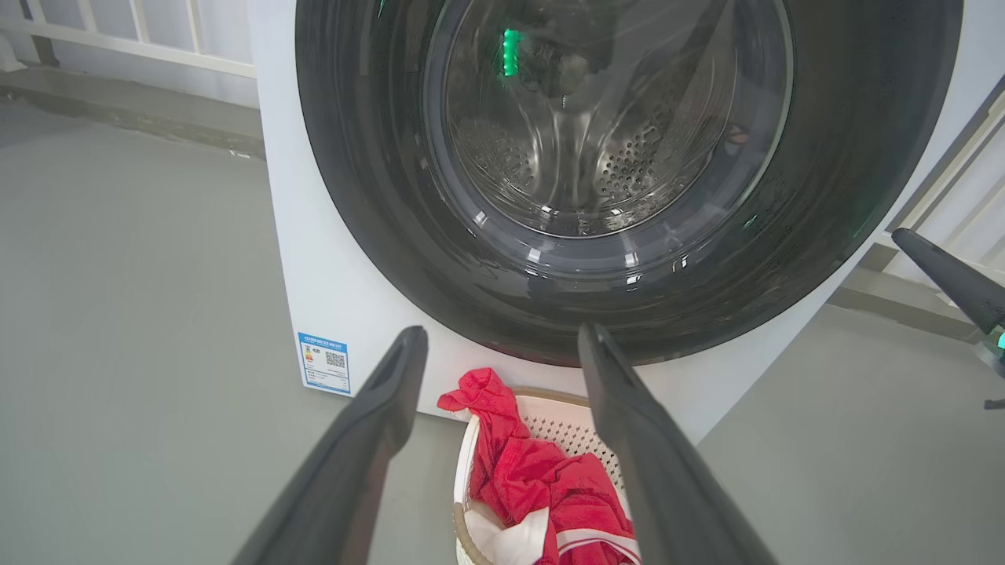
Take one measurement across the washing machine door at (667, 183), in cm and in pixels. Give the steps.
Real size ≈ 48.3 cm
Edges: (325, 183), (905, 183)
Size in the image = 905 − 325 = 580 px
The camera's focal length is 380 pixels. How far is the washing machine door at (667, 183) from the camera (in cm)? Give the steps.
Distance from the camera = focal length × real size ÷ size in the image = 380 × 48.3 ÷ 580 = 31.6 cm
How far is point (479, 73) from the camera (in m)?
0.34
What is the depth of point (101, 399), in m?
0.54
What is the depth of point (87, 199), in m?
0.90
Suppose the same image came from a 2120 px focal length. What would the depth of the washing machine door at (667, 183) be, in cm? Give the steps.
Distance from the camera = focal length × real size ÷ size in the image = 2120 × 48.3 ÷ 580 = 176.5 cm
